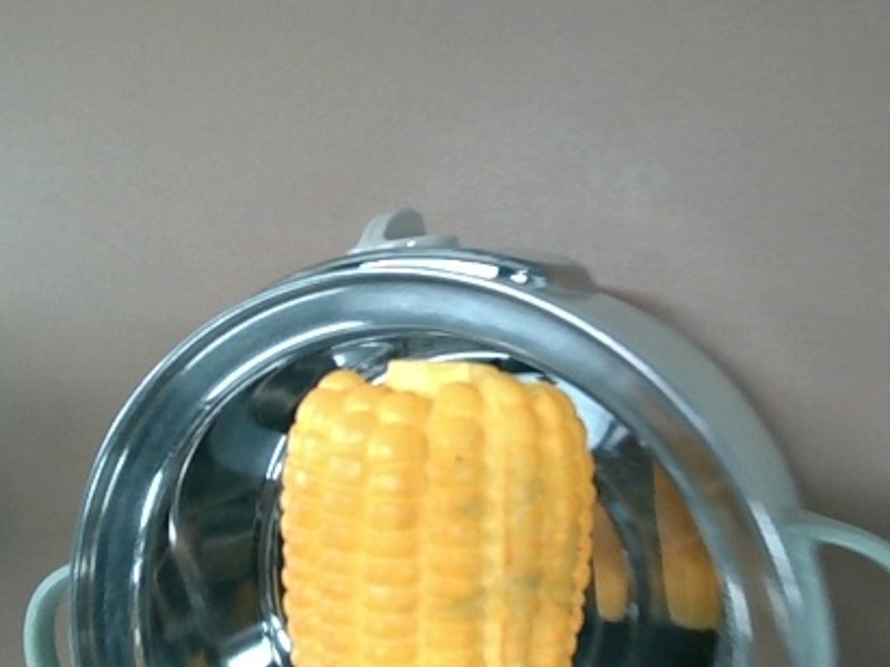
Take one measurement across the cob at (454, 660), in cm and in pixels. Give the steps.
Actual size ~ 4.6 cm
Endpoints: (295, 660), (570, 660)
Apparent size = 570 - 295 = 275 px
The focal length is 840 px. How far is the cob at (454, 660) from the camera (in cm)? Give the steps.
Depth = focal length * actual size / apparent size = 840 * 4.6 / 275 = 14.1 cm
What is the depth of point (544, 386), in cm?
14.1
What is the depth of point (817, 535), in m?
0.225
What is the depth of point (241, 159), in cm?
39.1
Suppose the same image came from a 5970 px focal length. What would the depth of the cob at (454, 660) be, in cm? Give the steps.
Depth = focal length * actual size / apparent size = 5970 * 4.6 / 275 = 99.9 cm
